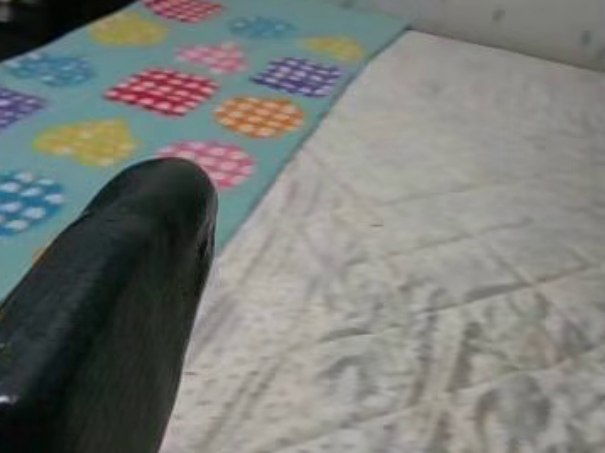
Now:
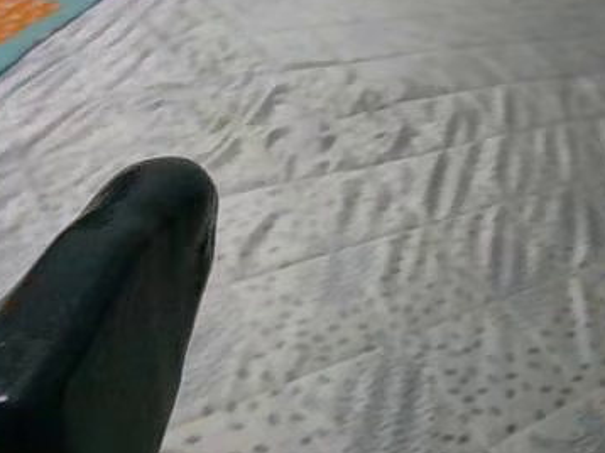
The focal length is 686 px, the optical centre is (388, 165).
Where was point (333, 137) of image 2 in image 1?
[546, 399]
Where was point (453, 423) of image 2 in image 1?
out of view
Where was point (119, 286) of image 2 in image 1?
on the gripper
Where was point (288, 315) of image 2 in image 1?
out of view
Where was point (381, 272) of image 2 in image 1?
out of view
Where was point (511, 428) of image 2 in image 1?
out of view
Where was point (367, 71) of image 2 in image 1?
[555, 292]
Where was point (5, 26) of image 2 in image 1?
hidden
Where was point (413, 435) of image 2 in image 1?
out of view
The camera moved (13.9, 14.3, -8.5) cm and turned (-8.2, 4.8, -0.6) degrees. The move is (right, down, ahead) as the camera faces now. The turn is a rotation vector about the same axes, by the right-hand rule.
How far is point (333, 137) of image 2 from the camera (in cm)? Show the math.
In image 1: (546, 399)
Lens distortion: small
With the camera's turn undone = (546, 399) rotated by (8.2, -4.8, 0.6) degrees = (480, 292)
Disparity in y = 292 - 137 = 155 px
Pixels from centre = 292 - 165 = 127 px
Depth = (focal length * move down - pixels from centre * move ahead) / disparity = (686 * 14.3 - 127 * (-8.5)) / 155 = (9809.8 - (-1079.5)) / 155 = 10889.3 / 155 = 70.3 cm
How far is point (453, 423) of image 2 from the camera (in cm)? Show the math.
In image 1: out of view, so can't triangulate
Depth by eye ≈ 45.7 cm
